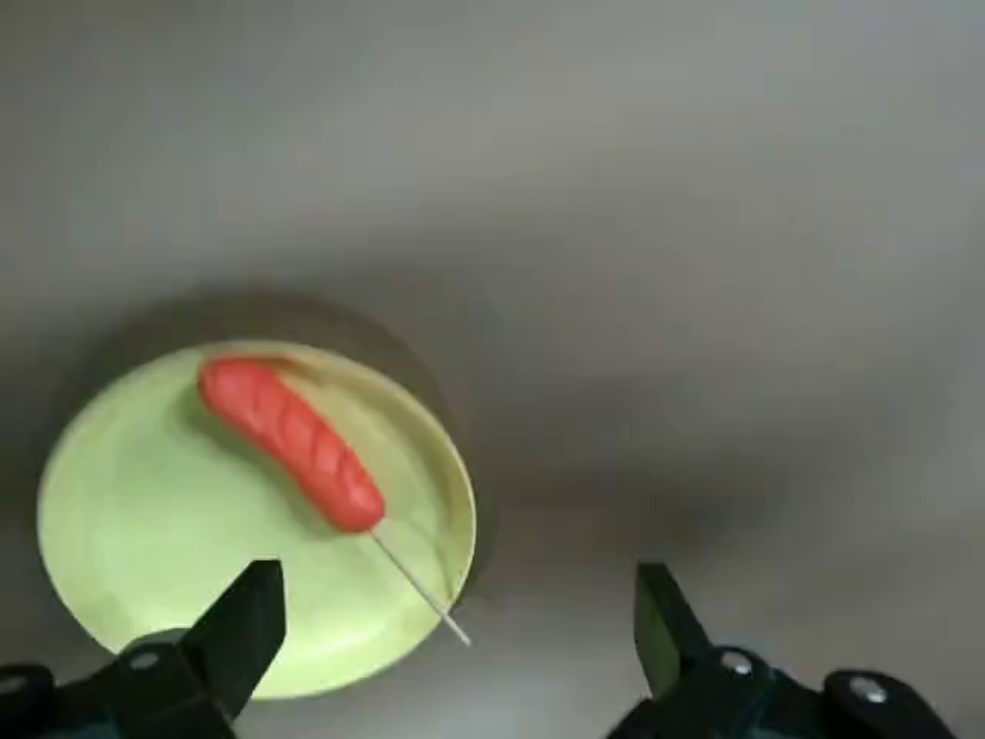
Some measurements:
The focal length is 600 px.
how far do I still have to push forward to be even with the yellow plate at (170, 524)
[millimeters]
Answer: 112
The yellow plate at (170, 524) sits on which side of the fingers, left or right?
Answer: left
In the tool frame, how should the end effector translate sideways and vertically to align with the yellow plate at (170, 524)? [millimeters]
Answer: 144 left, 32 down
